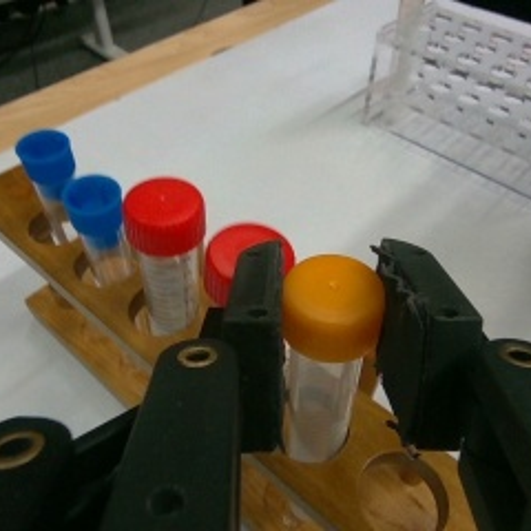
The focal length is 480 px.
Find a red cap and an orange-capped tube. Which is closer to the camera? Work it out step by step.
Red cap: at (162, 204), depth ≈ 12.2 cm
Orange-capped tube: at (332, 288), depth ≈ 8.5 cm
Compare the depths: 8.5 < 12.2
Closer: orange-capped tube
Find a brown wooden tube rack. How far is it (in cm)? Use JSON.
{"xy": [321, 492], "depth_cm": 12.0}
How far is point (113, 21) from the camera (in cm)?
195.5
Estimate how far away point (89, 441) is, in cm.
6.6
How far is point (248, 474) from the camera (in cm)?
18.9
